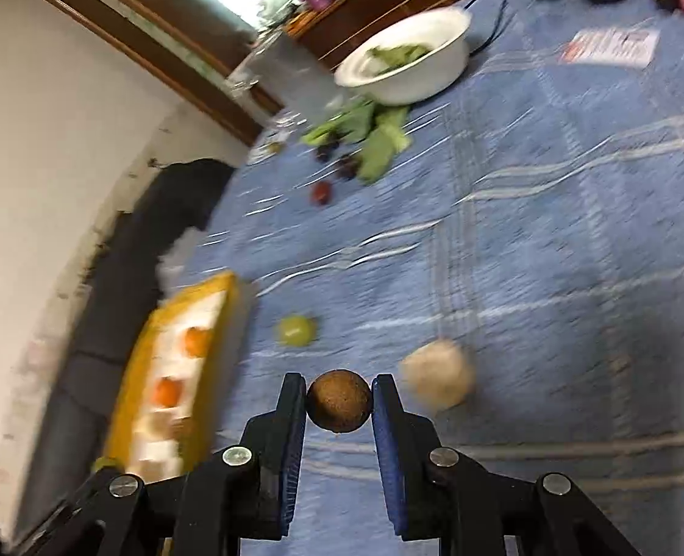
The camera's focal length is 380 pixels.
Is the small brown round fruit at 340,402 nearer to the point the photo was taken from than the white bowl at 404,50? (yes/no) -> Yes
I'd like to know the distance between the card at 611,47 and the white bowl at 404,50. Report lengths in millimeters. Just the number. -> 211
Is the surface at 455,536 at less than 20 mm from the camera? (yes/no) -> No
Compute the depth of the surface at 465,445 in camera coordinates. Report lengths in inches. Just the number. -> 5.9
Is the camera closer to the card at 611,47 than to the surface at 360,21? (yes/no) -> Yes
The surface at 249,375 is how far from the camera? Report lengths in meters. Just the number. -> 0.286
